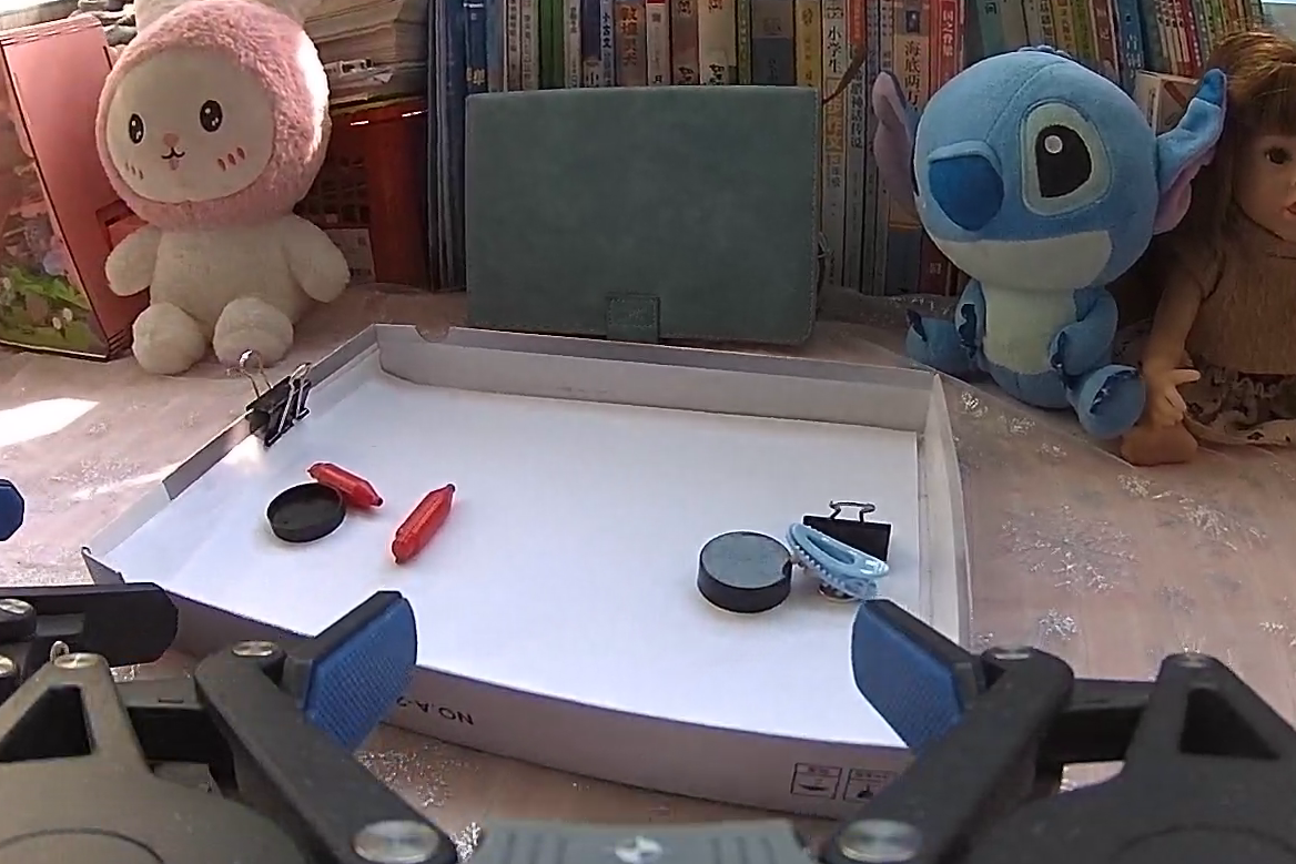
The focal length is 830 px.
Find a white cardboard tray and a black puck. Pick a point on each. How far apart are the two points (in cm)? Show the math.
White cardboard tray: at (568, 638), depth ≈ 27.1 cm
Black puck: at (747, 572), depth ≈ 28.3 cm
Gap in the image plane ≈ 6.5 cm
Depth gap = 28.3 - 27.1 = 1.2 cm
Total distance = √(gap in the image plane² + depth gap²) = √(6.5² + 1.2²) = 6.6 cm
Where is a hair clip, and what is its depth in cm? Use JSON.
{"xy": [846, 572], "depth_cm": 27.8}
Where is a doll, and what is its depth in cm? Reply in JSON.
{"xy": [1271, 267], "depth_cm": 34.7}
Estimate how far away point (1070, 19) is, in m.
0.458
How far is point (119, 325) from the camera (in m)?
0.508
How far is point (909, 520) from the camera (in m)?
0.323
